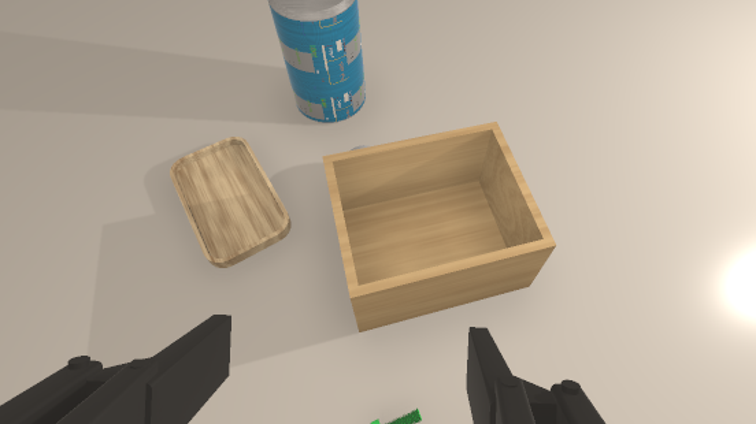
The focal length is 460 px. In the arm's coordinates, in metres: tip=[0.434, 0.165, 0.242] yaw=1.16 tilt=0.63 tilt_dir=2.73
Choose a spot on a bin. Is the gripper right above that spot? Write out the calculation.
Bin: pixel (434, 223)
Going straight down, the gripper lands at: (371, 412)
Error right in the picture ≈ 0.037 m
Error up in the picture ≈ 0.134 m
Picture right, in the arm's axes = (cos(yaw), sin(yaw)) = (cos(1.16), sin(1.16)) = (0.399, 0.917)
Picture up, in the arm's axes = (-sin(yaw), cos(yaw)) = (-0.917, 0.399)
Move = error right · picture right + error up · picture up = 0.037 · (0.399, 0.917) + 0.134 · (-0.917, 0.399) = (-0.108, 0.087) m
Goal = tip + move = (0.434, 0.165) + (-0.108, 0.087) = (0.326, 0.252) m
Distance to move = √((-0.108)² + 0.087²) = 0.139 m
Lined up (within 0.02 m)? 0.139 ≥ 0.02, so no
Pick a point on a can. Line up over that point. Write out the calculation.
Can: pixel (319, 40)
Going straight down, the gripper lands at: (371, 412)
Error right in the picture ≈ -0.058 m
Error up in the picture ≈ 0.230 m
Picture right, in the arm's axes = (cos(yaw), sin(yaw)) = (cos(1.16), sin(1.16)) = (0.399, 0.917)
Picture up, in the arm's axes = (-sin(yaw), cos(yaw)) = (-0.917, 0.399)
Move = error right · picture right + error up · picture up = -0.058 · (0.399, 0.917) + 0.230 · (-0.917, 0.399) = (-0.234, 0.039) m
Goal = tip + move = (0.434, 0.165) + (-0.234, 0.039) = (0.200, 0.204) m
Distance to move = √((-0.234)² + 0.039²) = 0.237 m
Lined up to begin with (within 0.02 m)? 0.237 ≥ 0.02, so no
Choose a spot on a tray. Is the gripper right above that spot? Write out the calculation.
Tray: pixel (229, 201)
Going straight down, the gripper lands at: (371, 412)
Error right in the picture ≈ -0.129 m
Error up in the picture ≈ 0.143 m
Picture right, in the arm's axes = (cos(yaw), sin(yaw)) = (cos(1.16), sin(1.16)) = (0.399, 0.917)
Picture up, in the arm's axes = (-sin(yaw), cos(yaw)) = (-0.917, 0.399)
Move = error right · picture right + error up · picture up = -0.129 · (0.399, 0.917) + 0.143 · (-0.917, 0.399) = (-0.183, -0.061) m
Goal = tip + move = (0.434, 0.165) + (-0.183, -0.061) = (0.251, 0.104) m
Distance to move = √((-0.183)² + (-0.061)²) = 0.193 m
Lined up (within 0.02 m)? 0.193 ≥ 0.02, so no
